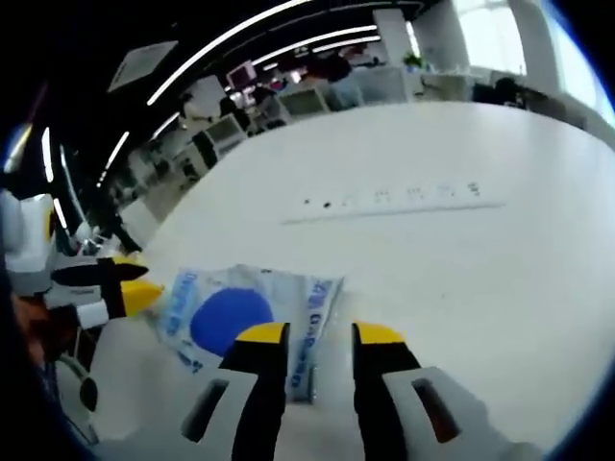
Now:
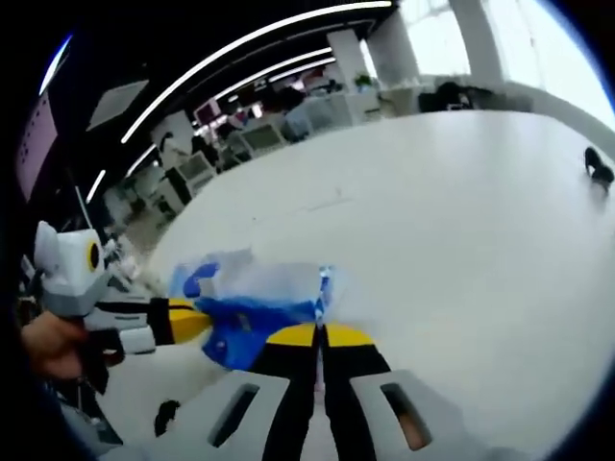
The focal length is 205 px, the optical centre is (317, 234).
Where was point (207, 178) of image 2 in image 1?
[236, 142]
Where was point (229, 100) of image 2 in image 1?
[264, 68]
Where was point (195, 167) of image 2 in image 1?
[224, 131]
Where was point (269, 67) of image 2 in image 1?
[309, 39]
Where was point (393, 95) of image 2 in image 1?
[441, 82]
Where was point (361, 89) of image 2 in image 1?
[411, 69]
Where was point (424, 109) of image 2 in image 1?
[477, 100]
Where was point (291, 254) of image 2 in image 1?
[432, 302]
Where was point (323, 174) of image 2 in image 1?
[427, 149]
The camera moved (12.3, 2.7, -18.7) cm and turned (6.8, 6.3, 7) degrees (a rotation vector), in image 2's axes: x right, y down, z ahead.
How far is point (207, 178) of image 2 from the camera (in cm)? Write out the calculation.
In image 1: (236, 142)
Lens distortion: too large to triangulate
Estimated depth: about 239.6 cm
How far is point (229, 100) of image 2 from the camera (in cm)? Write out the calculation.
In image 1: (264, 68)
Lens distortion: too large to triangulate
Estimated depth: about 423.3 cm
